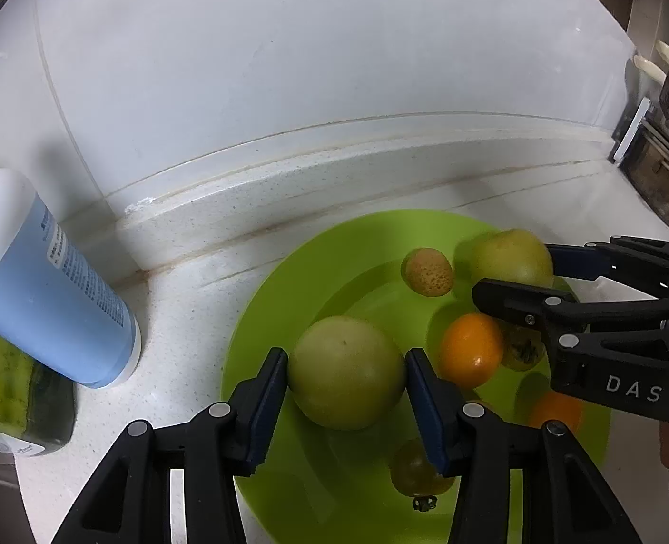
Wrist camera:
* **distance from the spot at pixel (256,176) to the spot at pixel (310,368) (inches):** 4.9
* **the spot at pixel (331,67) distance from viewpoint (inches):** 5.5
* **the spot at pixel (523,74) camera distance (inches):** 7.0
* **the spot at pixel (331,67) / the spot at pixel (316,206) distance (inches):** 3.8
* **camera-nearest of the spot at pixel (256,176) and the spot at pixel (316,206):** spot at pixel (256,176)
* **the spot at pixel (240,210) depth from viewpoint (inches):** 7.0
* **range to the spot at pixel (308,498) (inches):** 3.8
